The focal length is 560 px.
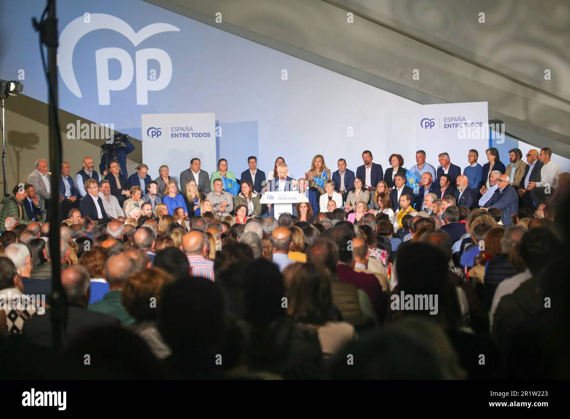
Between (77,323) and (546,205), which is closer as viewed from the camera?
(77,323)

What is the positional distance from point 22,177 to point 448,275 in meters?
10.9

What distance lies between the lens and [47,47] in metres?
2.19

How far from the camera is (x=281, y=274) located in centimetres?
262

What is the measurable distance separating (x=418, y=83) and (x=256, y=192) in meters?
4.00

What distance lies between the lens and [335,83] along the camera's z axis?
11211mm

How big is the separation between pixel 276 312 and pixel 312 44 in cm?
901

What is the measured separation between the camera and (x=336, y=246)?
319 cm

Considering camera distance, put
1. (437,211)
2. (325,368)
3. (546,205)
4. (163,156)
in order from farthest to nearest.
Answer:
(163,156), (437,211), (546,205), (325,368)

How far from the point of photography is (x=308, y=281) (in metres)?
2.57

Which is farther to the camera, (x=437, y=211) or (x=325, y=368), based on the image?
(x=437, y=211)

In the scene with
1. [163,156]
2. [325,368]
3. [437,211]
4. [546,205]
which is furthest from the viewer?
[163,156]

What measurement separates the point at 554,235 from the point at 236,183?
710 cm

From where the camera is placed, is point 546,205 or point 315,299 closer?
point 315,299

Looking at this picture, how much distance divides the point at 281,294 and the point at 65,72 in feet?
33.6

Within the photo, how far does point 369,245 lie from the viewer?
4285 mm

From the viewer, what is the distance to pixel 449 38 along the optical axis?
10469mm

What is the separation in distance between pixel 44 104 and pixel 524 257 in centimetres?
1133

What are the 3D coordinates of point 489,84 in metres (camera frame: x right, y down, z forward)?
(3.91, -2.38, 10.63)

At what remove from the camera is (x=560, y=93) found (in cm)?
1031

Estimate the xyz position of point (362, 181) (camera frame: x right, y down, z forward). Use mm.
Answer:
(1225, -441, 8820)

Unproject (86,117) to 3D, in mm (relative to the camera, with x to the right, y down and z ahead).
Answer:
(-4078, -1893, 11430)

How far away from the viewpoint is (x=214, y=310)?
224cm
